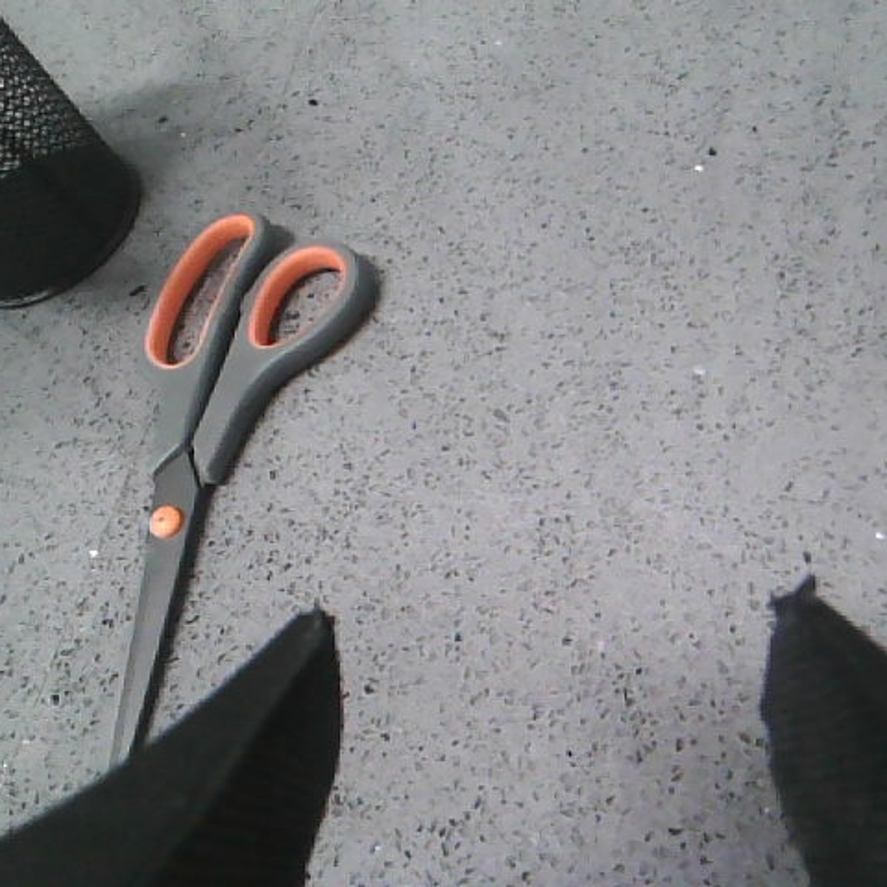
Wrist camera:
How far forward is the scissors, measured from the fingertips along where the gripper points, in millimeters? 186
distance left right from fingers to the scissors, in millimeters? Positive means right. -110
